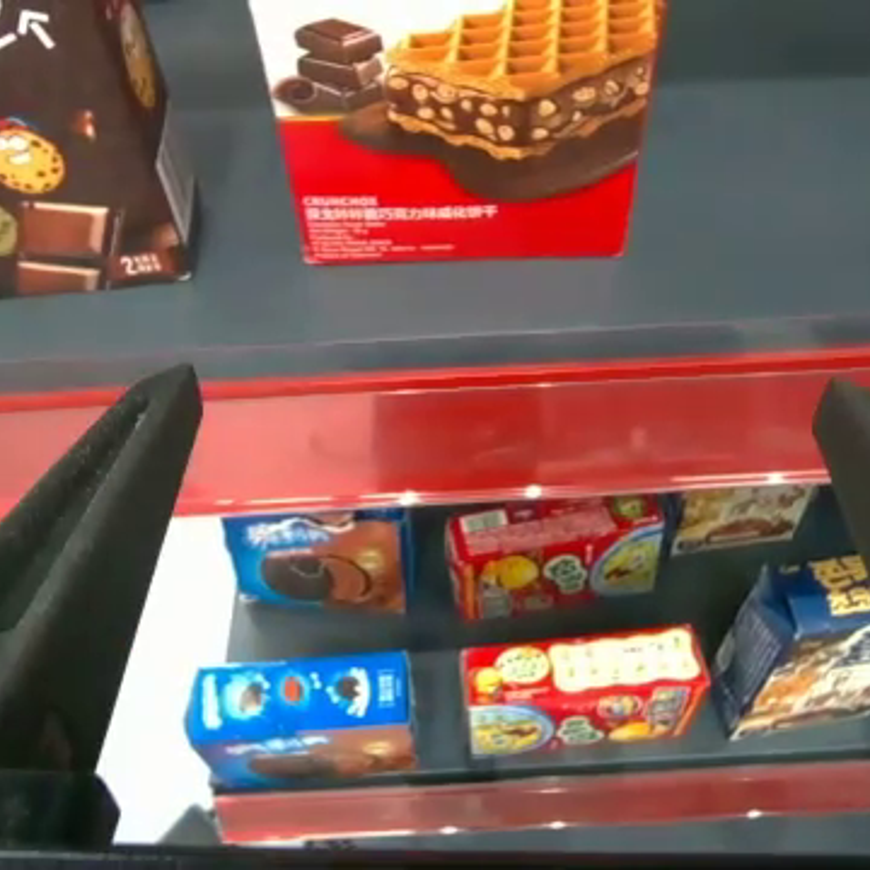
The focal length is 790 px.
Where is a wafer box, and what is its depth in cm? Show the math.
Location: (462, 105)
Opposite edges: (281, 131), (641, 131)
Size in the image = 641 - 281 = 360 px
Actual size ~ 8.7 cm
Depth = focal length * actual size / size in the image = 790 * 8.7 / 360 = 19.1 cm
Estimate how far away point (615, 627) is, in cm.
52.7
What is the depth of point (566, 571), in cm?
52.1
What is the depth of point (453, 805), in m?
0.49
